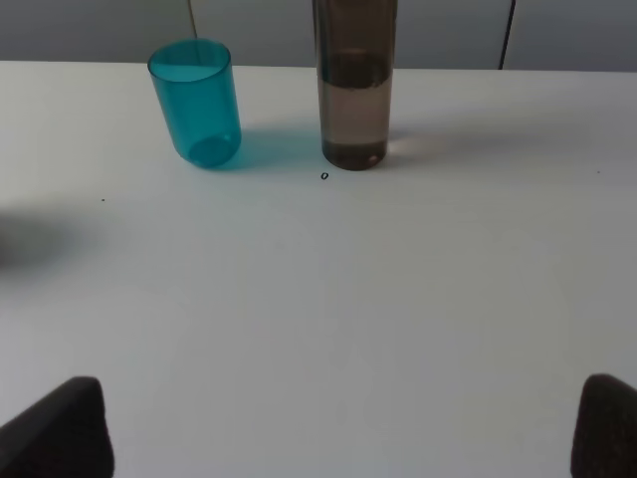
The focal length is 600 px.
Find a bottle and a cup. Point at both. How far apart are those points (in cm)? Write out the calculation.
Bottle: pixel (354, 30), depth ≈ 44.1 cm
Cup: pixel (191, 70), depth ≈ 54.7 cm
Difference across the image ≈ 14.1 cm
Depth difference = 54.7 - 44.1 = 10.6 cm
Distance = √(difference across the image² + depth difference²) = √(14.1² + 10.6²) = 17.6 cm
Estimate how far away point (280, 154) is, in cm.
56.6
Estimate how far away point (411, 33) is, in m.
0.74
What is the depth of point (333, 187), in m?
0.53
